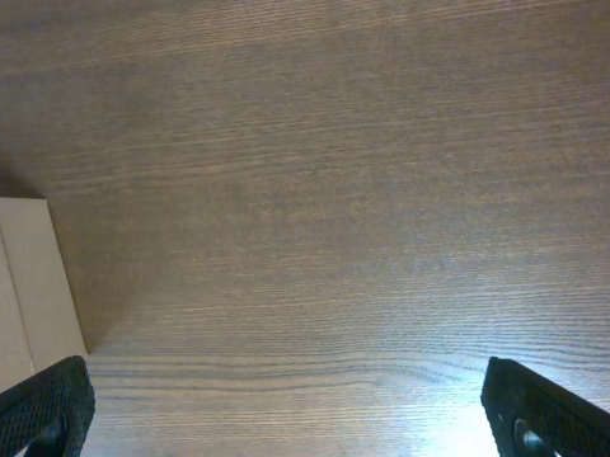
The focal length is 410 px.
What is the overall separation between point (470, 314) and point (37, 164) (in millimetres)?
367

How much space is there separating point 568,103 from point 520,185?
70mm

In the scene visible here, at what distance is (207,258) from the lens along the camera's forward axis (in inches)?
12.83

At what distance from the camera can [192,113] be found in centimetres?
32.3

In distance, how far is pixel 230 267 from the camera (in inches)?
12.80

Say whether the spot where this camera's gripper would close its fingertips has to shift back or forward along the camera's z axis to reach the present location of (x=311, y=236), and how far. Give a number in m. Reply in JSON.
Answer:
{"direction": "forward", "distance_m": 0.227}

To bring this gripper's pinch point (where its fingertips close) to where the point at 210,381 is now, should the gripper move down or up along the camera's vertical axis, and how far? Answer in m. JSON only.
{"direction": "down", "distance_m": 0.089}

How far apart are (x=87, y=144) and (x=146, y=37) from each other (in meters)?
0.098

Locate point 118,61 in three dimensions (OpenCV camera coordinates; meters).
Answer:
(-0.150, -0.135, 0.325)

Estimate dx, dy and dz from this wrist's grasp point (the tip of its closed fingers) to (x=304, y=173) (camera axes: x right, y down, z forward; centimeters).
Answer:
(0.3, -7.7, 22.6)

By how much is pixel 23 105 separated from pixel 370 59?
28.4 centimetres

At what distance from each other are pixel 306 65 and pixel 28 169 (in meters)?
0.243

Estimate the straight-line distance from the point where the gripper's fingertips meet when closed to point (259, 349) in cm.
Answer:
24.2

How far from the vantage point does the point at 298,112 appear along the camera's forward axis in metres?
0.319

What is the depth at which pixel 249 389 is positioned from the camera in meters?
0.327

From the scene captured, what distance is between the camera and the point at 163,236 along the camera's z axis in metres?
0.327

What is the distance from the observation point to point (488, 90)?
0.312 m

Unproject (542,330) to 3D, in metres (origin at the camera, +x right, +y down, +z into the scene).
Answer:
(0.179, 0.077, 0.316)

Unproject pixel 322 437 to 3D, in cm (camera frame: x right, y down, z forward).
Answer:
(1.3, 16.5, 32.6)

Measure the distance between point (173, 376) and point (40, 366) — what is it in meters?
0.096

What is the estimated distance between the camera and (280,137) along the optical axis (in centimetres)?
32.1

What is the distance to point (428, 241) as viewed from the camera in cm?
31.8
